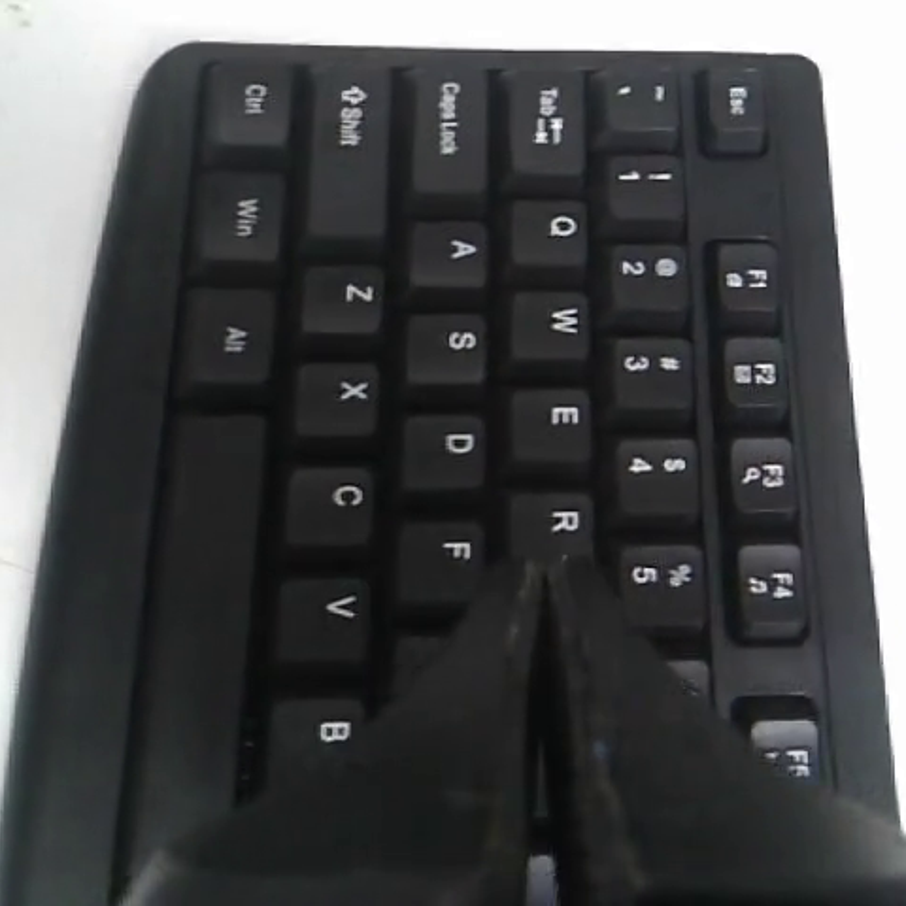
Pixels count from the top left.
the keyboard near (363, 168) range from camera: 17.3 centimetres.
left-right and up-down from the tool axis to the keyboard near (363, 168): 3.2 centimetres to the left; 5.6 centimetres up.
